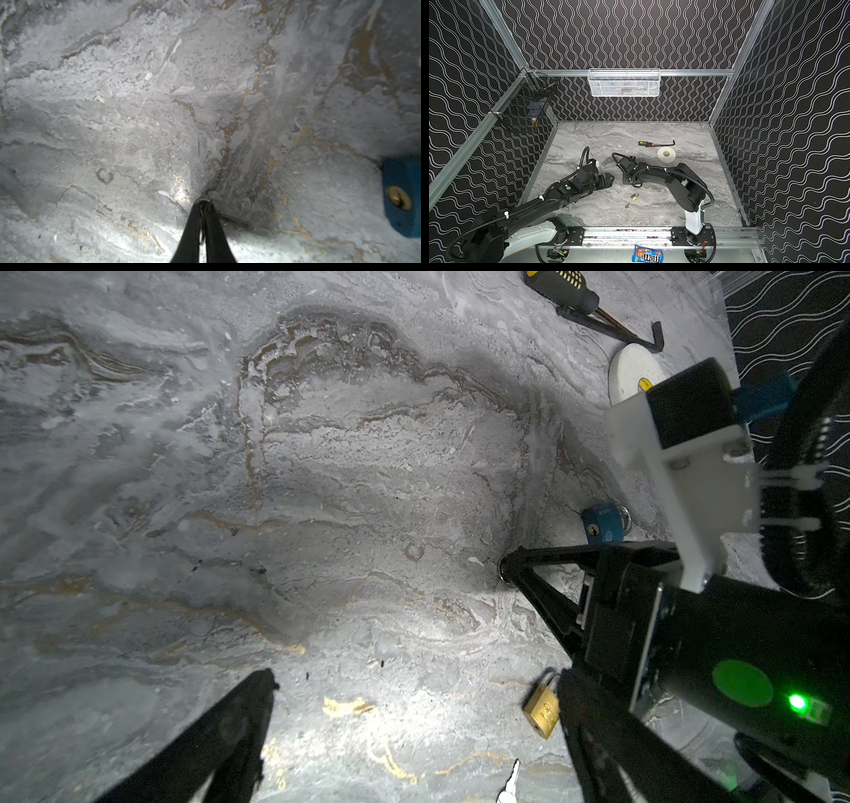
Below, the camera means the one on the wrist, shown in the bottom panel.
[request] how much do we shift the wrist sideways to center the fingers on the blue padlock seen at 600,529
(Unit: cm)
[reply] Right 16.7 cm
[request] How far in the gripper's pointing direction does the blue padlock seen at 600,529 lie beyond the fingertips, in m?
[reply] Around 0.171 m
